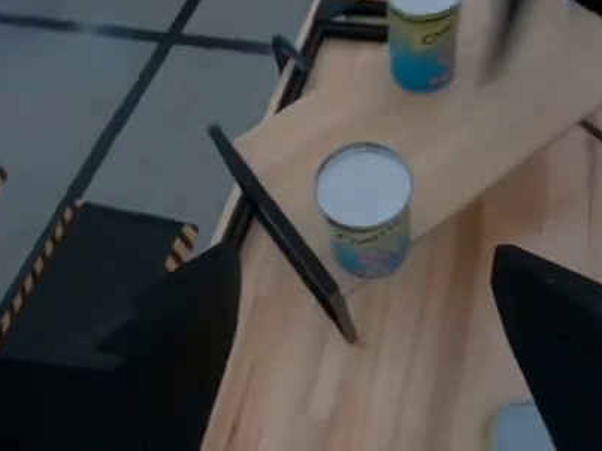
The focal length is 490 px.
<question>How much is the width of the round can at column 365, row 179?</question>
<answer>5.7 cm</answer>
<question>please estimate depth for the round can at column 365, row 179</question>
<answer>33.1 cm</answer>
